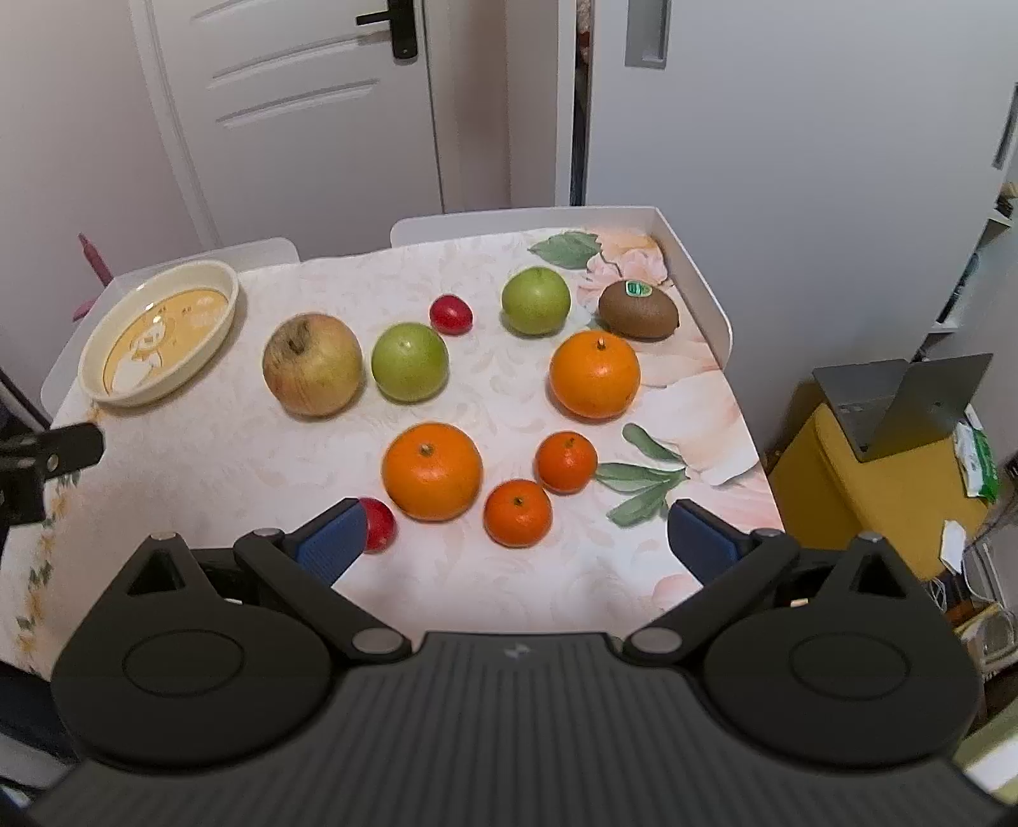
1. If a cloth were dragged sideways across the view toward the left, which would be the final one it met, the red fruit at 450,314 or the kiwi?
The red fruit
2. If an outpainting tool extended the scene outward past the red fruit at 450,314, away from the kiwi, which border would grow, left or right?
Left
